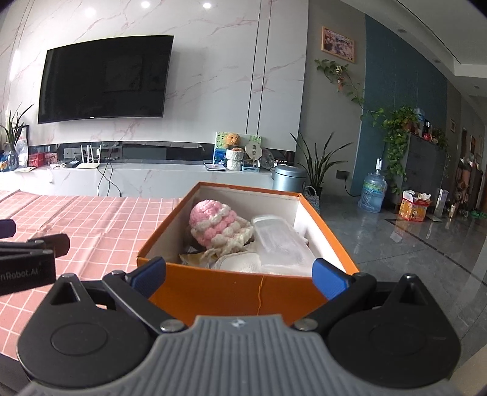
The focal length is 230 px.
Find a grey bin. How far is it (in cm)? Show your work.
Pixel: (289, 180)
Opposite edges: (271, 176), (305, 181)
Size in pixels = √((305 - 271)² + (181 - 176)²) = 34 px
Actual size ≈ 25.5 cm
Depth = focal length · actual size / size in pixels = 230 · 25.5 / 34 = 172.5 cm
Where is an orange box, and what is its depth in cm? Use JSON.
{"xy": [234, 289], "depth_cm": 18.4}
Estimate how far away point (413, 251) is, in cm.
134.4
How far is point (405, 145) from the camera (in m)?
1.996
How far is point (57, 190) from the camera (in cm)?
140.4
